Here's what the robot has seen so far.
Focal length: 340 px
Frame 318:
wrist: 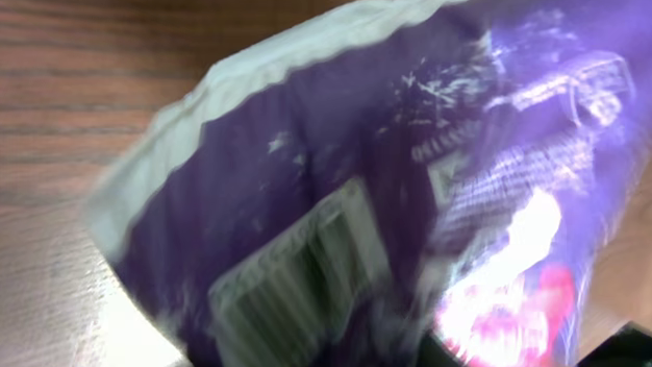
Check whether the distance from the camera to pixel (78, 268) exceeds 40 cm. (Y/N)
N.
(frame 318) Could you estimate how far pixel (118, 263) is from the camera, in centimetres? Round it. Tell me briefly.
Estimated at 18 cm.
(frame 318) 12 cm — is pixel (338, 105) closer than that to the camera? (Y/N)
N.
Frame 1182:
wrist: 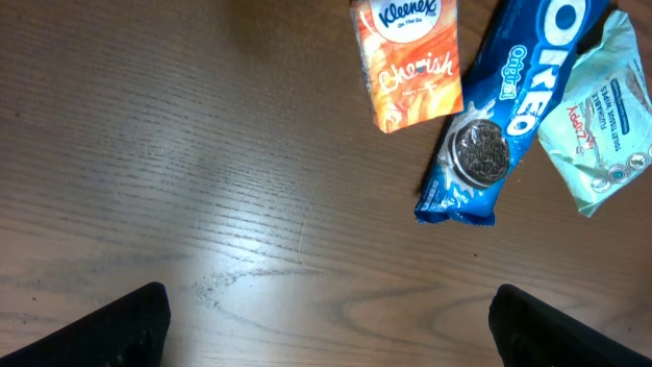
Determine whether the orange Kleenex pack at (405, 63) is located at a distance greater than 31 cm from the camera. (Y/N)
N.
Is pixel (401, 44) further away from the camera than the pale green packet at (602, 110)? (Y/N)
N.
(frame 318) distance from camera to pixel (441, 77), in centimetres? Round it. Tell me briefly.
Close to 20 cm.
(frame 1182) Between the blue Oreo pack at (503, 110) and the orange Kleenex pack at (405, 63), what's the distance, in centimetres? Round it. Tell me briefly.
I'd say 7 cm.
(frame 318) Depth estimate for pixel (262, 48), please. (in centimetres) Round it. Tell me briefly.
I'd estimate 19 cm.
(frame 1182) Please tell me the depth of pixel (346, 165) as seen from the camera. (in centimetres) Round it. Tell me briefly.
Roughly 24 cm from the viewpoint.
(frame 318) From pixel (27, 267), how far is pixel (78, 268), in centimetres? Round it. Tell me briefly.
Estimated: 2 cm.
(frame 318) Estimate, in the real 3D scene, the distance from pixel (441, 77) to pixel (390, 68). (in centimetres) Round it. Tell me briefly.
Around 3 cm, point to point.
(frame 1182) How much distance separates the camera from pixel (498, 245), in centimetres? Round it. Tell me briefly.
Approximately 30 cm.
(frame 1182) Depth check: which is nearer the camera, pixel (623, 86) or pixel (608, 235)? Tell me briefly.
Pixel (623, 86) is in front.
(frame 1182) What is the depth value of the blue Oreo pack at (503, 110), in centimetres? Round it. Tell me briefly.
That's 21 cm.
